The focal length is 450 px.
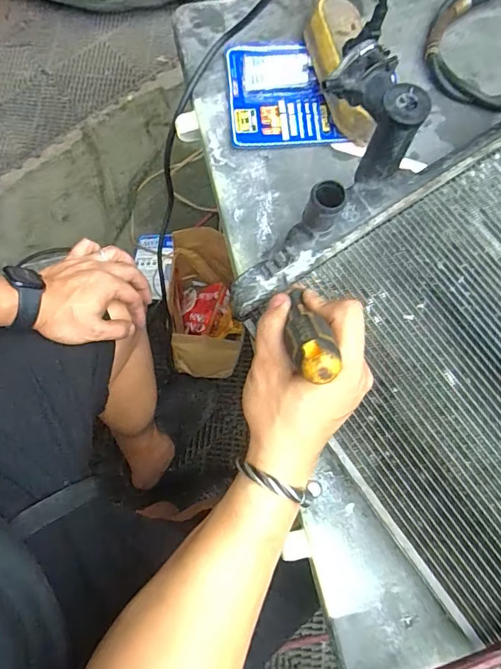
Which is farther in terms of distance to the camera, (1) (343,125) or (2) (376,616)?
(1) (343,125)

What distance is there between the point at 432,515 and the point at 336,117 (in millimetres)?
397

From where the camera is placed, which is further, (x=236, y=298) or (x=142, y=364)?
(x=142, y=364)

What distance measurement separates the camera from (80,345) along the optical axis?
50.1cm

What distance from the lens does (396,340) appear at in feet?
1.30

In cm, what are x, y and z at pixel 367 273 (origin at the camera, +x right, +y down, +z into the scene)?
(10.3, -5.4, 41.3)

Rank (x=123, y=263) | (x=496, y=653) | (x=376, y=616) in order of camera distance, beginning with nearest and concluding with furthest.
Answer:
1. (x=496, y=653)
2. (x=376, y=616)
3. (x=123, y=263)

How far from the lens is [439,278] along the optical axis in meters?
0.42

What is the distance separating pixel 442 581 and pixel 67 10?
68.31 inches

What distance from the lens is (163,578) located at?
302mm

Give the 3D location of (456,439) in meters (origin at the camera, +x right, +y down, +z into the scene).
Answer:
(0.169, 0.088, 0.376)

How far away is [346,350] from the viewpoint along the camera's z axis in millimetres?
297

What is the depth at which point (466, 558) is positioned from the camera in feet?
1.14

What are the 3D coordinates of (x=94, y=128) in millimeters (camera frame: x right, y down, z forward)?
(-452, -584, 1286)

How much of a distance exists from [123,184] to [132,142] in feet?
0.43

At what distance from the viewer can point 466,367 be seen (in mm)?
392

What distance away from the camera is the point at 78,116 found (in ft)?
4.22

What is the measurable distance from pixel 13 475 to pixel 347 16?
0.60 m

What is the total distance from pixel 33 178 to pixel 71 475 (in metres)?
1.02

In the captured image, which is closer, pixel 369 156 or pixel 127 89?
pixel 369 156

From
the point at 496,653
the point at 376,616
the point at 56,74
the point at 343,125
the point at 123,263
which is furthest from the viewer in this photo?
the point at 56,74

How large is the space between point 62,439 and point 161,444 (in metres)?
0.40

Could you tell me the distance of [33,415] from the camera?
0.46 meters
